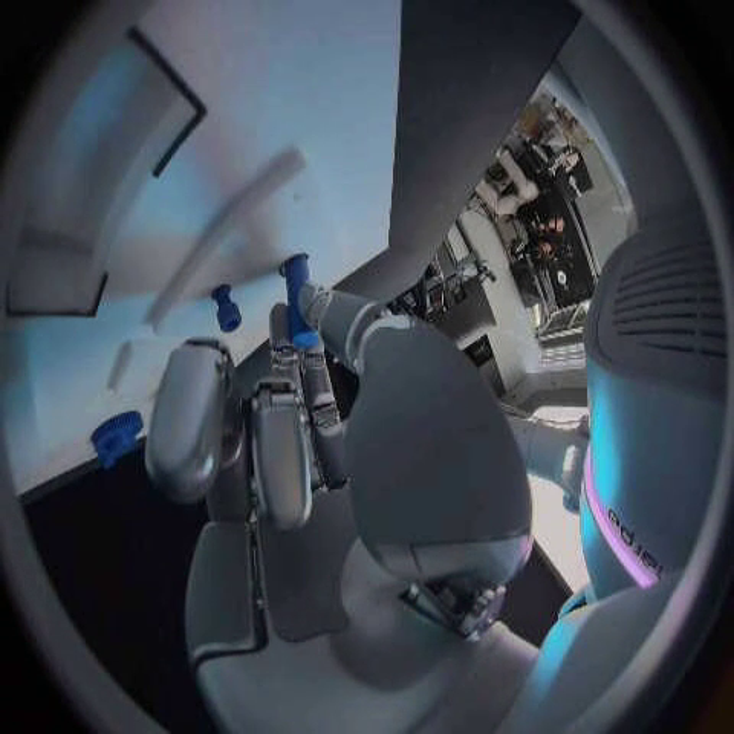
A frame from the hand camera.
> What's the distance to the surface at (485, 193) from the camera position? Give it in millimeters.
Around 1784 mm.
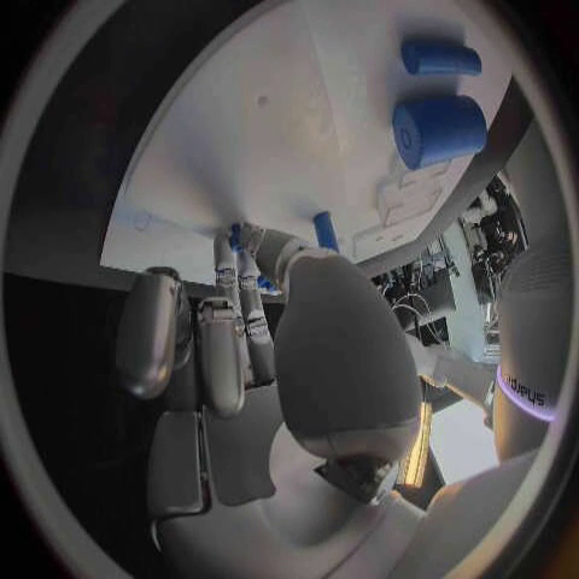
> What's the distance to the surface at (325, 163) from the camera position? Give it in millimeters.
Around 97 mm.
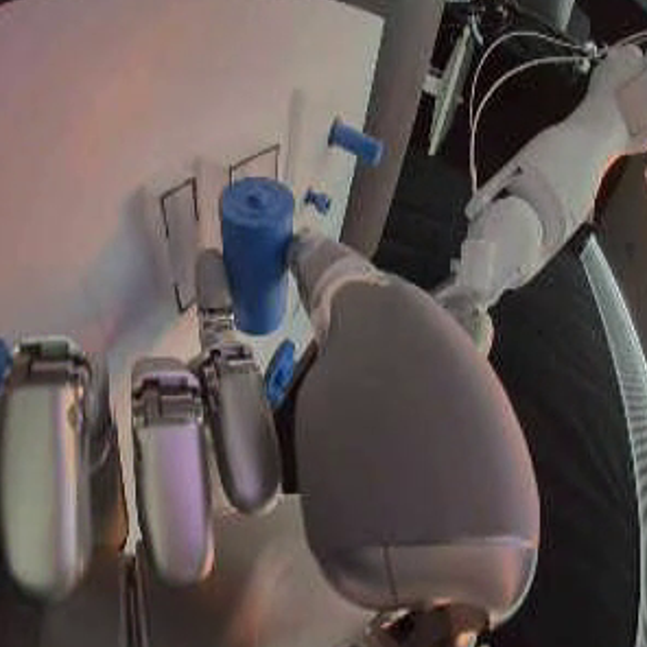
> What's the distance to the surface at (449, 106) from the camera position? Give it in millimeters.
Around 1499 mm.
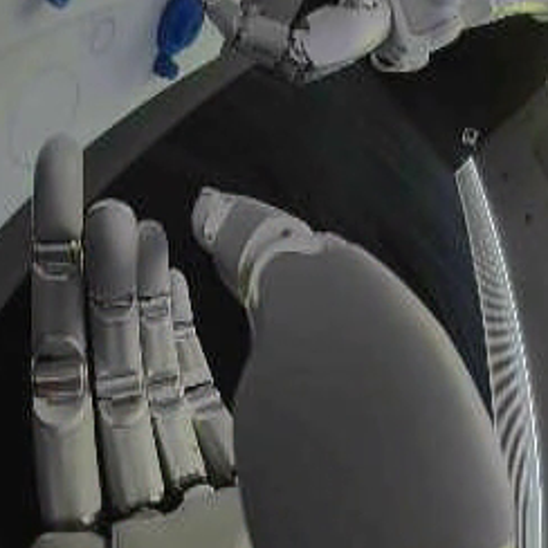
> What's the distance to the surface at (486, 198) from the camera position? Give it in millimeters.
Around 2435 mm.
